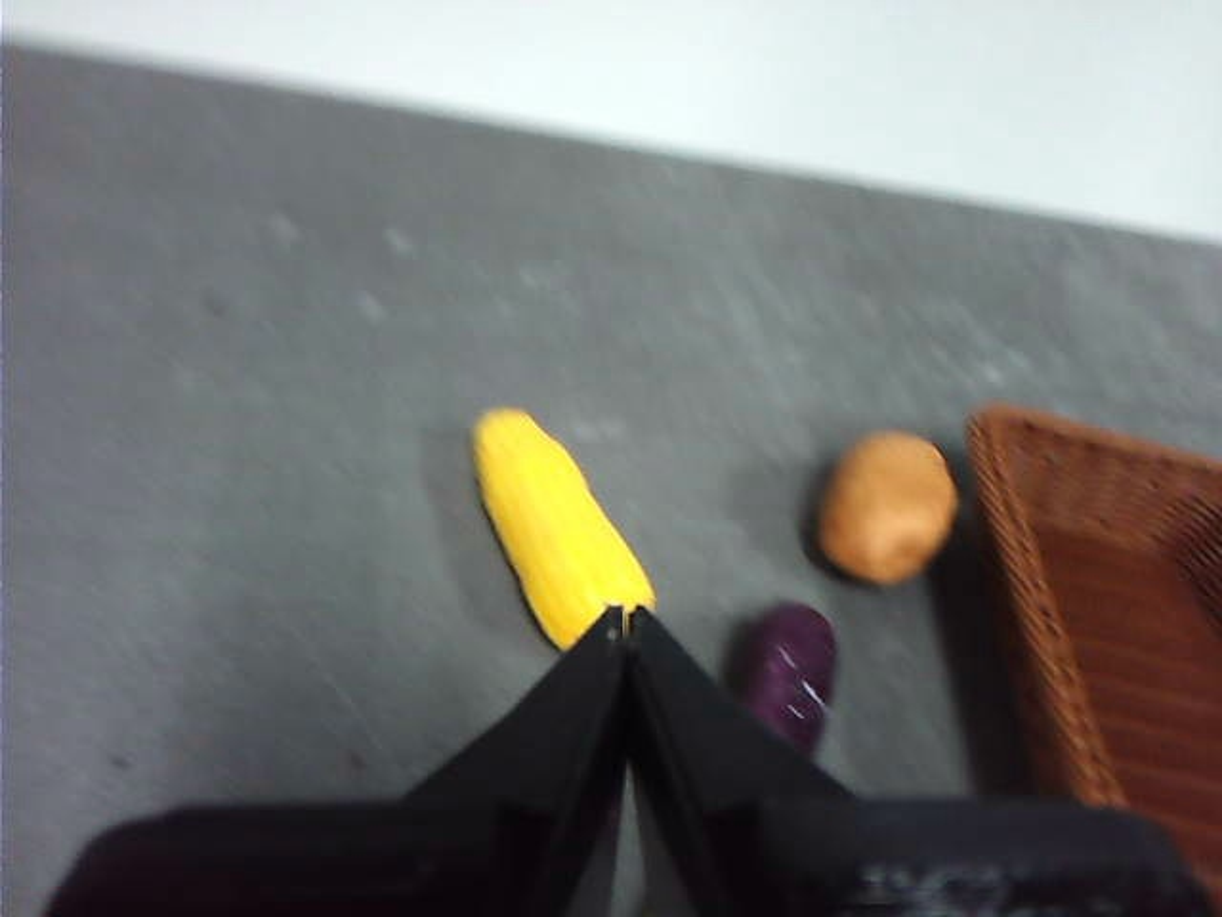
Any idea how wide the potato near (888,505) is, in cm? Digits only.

5.9

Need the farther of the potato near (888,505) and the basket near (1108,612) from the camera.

basket

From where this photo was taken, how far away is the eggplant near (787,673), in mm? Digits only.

330

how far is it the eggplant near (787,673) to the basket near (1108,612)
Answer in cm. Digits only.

22.9

